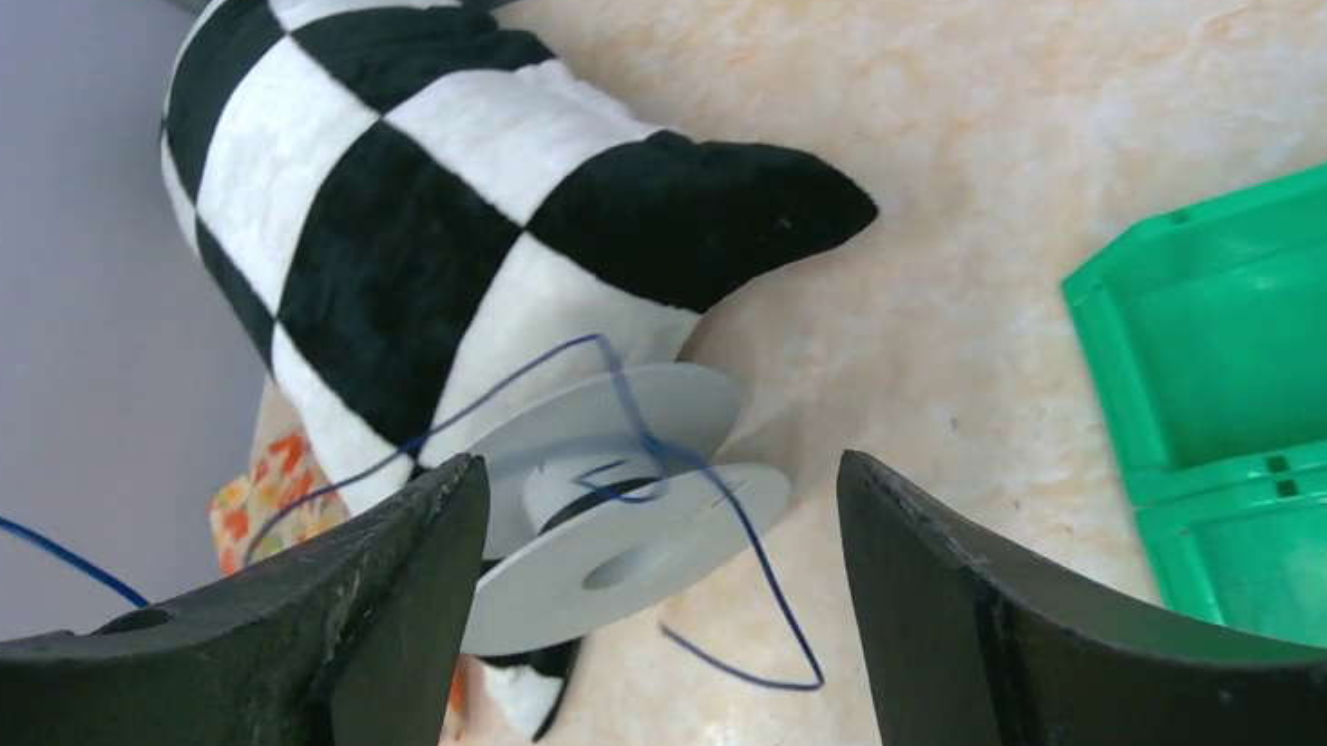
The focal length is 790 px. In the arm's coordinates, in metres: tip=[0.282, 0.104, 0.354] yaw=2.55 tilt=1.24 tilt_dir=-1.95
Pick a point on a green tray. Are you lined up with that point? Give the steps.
Green tray: at (1260, 308)
Going straight down, the gripper lands at: (997, 557)
Offset right in the image: about 0.141 m
Offset up in the image: about 0.115 m
Image right, in the arm's axes = (cos(yaw), sin(yaw)) = (cos(2.55), sin(2.55)) = (-0.830, 0.558)
Image up, in the arm's axes = (-sin(yaw), cos(yaw)) = (-0.558, -0.830)
Move = offset right * image right + offset up * image up = 0.141 * (-0.830, 0.558) + 0.115 * (-0.558, -0.830) = (-0.181, -0.017) m
Goal = tip + move = (0.282, 0.104) + (-0.181, -0.017) = (0.101, 0.087) m
Length of the move = sqrt((-0.181)^2 + (-0.017)^2) = 0.182 m
Lined up (within 0.02 m)? 0.182 >= 0.02, so no
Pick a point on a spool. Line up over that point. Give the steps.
Spool: at (600, 556)
Going straight down, the gripper lands at: (997, 557)
Offset right in the image: about -0.167 m
Offset up in the image: about 0.000 m
Image right, in the arm's axes = (cos(yaw), sin(yaw)) = (cos(2.55), sin(2.55)) = (-0.830, 0.558)
Image up, in the arm's axes = (-sin(yaw), cos(yaw)) = (-0.558, -0.830)
Move = offset right * image right + offset up * image up = -0.167 * (-0.830, 0.558) + 0.000 * (-0.558, -0.830) = (0.139, -0.093) m
Goal = tip + move = (0.282, 0.104) + (0.139, -0.093) = (0.421, 0.011) m
Length of the move = sqrt(0.139^2 + (-0.093)^2) = 0.167 m
Lined up before the move (within 0.02 m)? 0.167 >= 0.02, so no
